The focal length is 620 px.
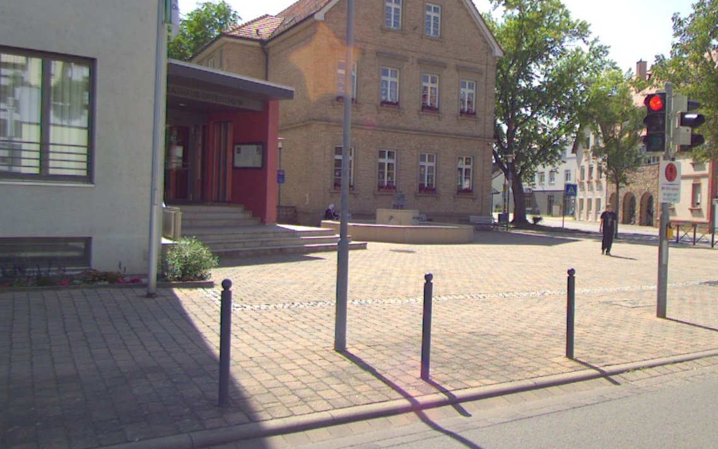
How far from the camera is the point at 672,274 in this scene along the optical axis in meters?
13.8

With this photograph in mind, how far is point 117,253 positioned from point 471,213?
26.4m

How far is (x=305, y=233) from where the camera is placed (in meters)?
16.3

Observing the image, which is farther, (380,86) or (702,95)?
(380,86)

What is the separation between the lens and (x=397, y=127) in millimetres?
32304

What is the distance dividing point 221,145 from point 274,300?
37.9 feet

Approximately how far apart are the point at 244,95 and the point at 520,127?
87.5 ft

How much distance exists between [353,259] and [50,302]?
7088mm

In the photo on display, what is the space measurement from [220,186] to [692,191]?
126ft

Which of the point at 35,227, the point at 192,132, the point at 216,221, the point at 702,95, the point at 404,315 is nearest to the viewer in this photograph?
the point at 404,315

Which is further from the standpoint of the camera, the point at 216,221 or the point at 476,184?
the point at 476,184

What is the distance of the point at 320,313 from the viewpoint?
7.97 m

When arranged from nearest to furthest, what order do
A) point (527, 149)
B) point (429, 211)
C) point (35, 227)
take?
point (35, 227) < point (429, 211) < point (527, 149)

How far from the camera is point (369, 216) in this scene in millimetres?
27418

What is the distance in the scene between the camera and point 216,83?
16.2 meters

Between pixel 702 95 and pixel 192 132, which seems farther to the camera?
pixel 192 132

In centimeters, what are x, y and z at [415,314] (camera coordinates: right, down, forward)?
(75, 112, 813)

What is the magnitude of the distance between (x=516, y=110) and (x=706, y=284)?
111 ft

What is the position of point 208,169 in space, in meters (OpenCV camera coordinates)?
(-4.63, -1.63, 19.44)

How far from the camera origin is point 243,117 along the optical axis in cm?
1837

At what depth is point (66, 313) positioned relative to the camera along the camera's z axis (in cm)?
713

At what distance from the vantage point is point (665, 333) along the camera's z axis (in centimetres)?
735

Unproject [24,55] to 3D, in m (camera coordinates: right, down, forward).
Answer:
(-5.31, -2.59, 10.15)
